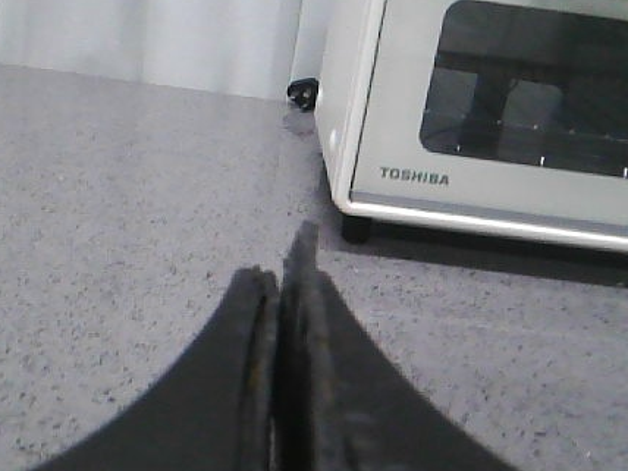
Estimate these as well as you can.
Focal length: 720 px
[request] How far off is point (156, 437) from point (219, 383)?
(A) 1.4 cm
(B) 2.6 cm
(C) 4.9 cm
[reply] (A)
[request] how far away is point (156, 437) from the camera in this shot
(A) 4.4 cm
(B) 2.7 cm
(C) 7.0 cm
[reply] (C)
[request] What's the depth of point (219, 383) in this frame?
(A) 8.4 cm
(B) 12.4 cm
(C) 18.3 cm
(D) 27.1 cm
[reply] (A)
[request] So how far away from us is point (66, 194) in this picture?
(A) 127.0 cm
(B) 27.4 cm
(C) 45.6 cm
(D) 76.1 cm
[reply] (C)
